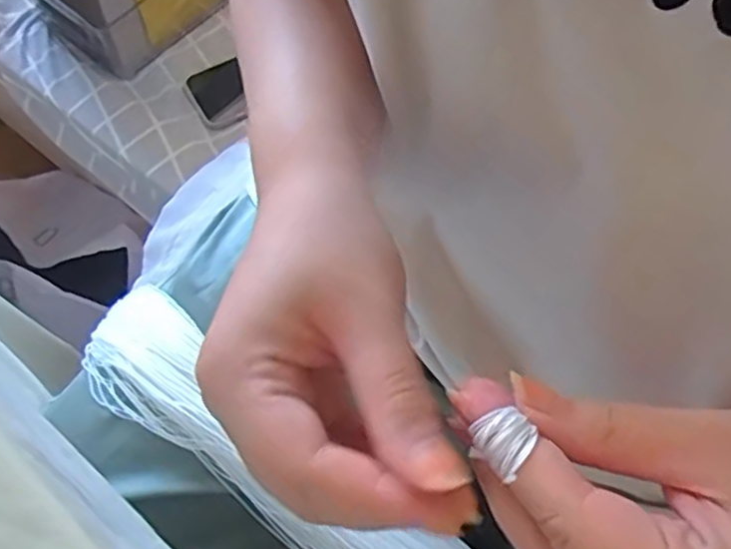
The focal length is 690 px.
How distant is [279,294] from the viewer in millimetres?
211

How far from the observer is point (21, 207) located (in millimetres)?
858

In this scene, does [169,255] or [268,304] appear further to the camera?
[169,255]

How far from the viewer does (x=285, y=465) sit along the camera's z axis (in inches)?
7.45

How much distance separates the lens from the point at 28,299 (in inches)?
29.39

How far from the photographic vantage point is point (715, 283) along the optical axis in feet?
0.784

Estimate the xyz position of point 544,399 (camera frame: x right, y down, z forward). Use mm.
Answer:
(51, 36, 201)

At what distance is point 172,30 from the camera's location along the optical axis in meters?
0.714

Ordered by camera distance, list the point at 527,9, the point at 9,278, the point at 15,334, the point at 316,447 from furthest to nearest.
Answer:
the point at 9,278, the point at 15,334, the point at 527,9, the point at 316,447

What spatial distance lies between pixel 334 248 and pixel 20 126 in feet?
3.935

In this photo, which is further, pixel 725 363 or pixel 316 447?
pixel 725 363

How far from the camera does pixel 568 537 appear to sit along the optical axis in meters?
0.183

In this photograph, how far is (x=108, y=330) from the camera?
1.343 feet

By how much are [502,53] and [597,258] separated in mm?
87

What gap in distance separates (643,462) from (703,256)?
3.26 inches

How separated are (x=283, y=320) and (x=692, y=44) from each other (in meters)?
0.149

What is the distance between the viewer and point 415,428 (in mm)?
191

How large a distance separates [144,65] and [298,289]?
0.581 metres

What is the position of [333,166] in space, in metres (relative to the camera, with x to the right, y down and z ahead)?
(-0.011, -0.039, 0.241)

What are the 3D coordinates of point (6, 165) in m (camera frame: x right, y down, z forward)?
(-0.631, -0.193, 1.191)

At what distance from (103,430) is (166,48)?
47.4 cm

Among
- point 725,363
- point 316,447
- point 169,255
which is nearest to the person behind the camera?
point 316,447

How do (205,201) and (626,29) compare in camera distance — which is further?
(205,201)
